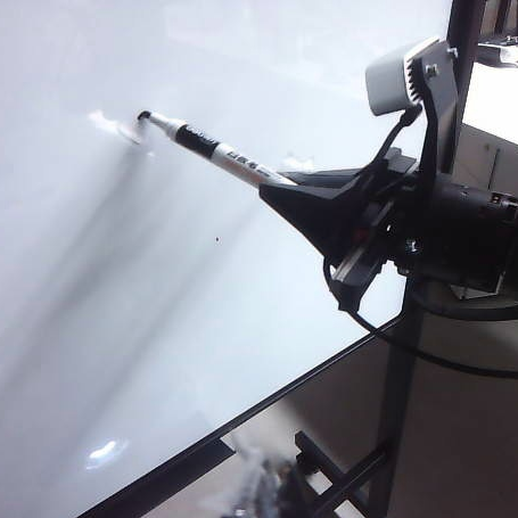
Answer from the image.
[INFO] end effector to the marker pen at (216,150) axial: 26 centimeters
[INFO] the whiteboard at (65,286) distance from fingertips: 33 centimeters
[INFO] lateral gap to the marker pen at (216,150): 6 centimeters left
